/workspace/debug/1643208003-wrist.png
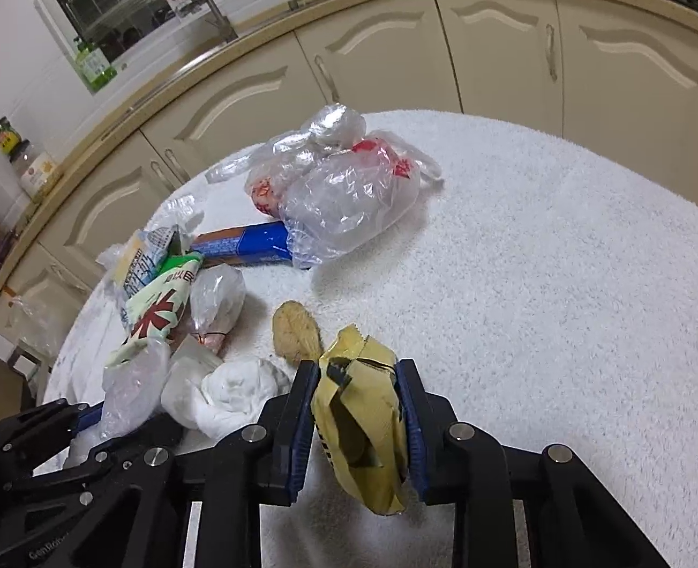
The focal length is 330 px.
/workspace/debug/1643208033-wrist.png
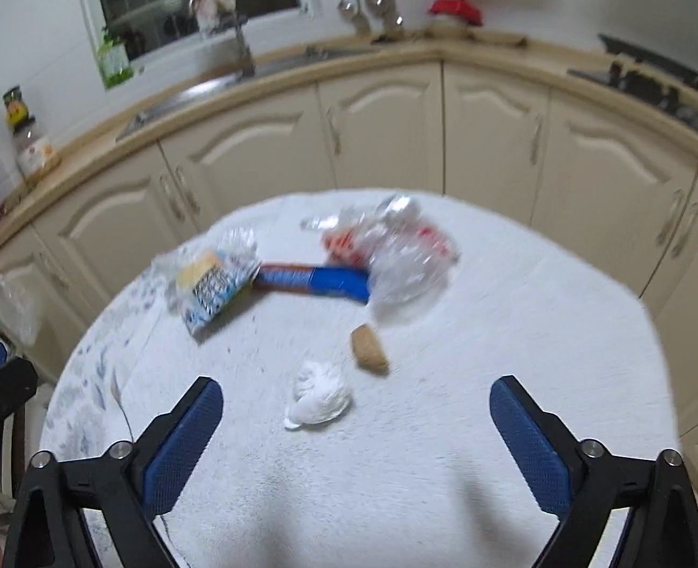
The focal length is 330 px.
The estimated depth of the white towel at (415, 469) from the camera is 16.7 cm.
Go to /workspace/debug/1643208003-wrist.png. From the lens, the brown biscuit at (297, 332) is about 13.8 cm away.
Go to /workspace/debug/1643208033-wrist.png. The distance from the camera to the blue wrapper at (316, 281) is 26.8 cm.
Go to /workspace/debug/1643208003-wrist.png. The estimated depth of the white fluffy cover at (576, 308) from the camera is 11.3 cm.
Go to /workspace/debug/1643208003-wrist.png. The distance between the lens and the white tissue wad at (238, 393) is 12.6 cm.
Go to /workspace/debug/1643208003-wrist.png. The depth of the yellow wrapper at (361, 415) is 9.0 cm.
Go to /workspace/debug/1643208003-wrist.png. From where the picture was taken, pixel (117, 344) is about 21.3 cm away.
